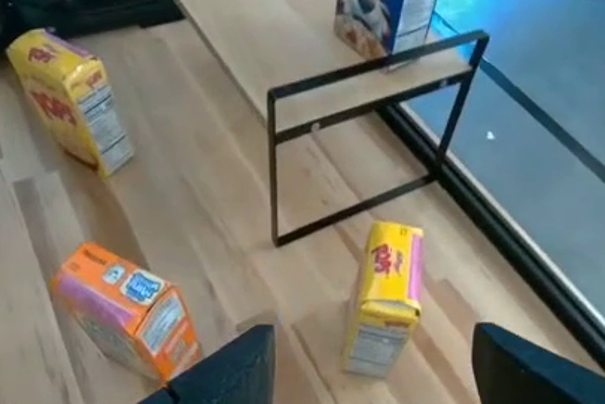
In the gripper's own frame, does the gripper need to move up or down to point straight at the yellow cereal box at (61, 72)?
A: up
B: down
A
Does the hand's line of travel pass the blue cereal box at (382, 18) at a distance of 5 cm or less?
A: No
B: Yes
A
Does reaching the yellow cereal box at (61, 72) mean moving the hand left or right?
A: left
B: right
A
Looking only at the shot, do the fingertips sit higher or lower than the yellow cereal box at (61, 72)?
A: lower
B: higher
A
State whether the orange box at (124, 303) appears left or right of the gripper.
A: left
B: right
A
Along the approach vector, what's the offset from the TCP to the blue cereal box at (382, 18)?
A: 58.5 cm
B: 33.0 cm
B
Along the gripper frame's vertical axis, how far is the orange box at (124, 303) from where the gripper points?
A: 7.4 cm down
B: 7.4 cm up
A
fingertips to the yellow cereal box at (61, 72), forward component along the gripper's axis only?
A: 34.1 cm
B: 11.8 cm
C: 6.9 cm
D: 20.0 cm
A
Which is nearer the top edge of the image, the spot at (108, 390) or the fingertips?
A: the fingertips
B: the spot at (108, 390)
A
